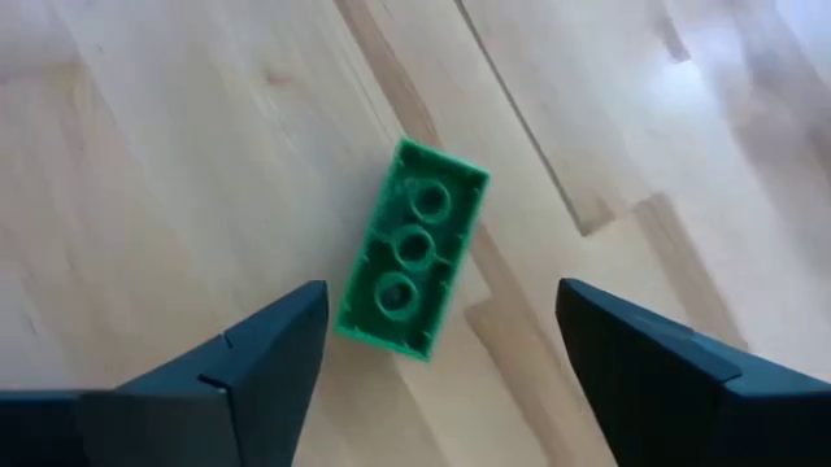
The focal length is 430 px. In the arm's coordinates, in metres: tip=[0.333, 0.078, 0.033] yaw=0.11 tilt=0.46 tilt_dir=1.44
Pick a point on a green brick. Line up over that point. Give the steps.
Green brick: pixel (414, 249)
Where the gripper would land: (440, 296)
Error right in the picture ≈ -0.007 m
Error up in the picture ≈ 0.015 m
Picture right, in the arm's axes = (cos(yaw), sin(yaw)) = (cos(0.11), sin(0.11)) = (0.994, 0.110)
Picture up, in the arm's axes = (-sin(yaw), cos(yaw)) = (-0.110, 0.994)
Move = error right * picture right + error up * picture up = -0.007 * (0.994, 0.110) + 0.015 * (-0.110, 0.994) = (-0.009, 0.014) m
New position = tip + move = (0.333, 0.078) + (-0.009, 0.014) = (0.324, 0.092) m
Length of the move = sqrt((-0.009)^2 + 0.014^2) = 0.017 m
Lined up already (within 0.02 m)? 0.017 < 0.02, so yes
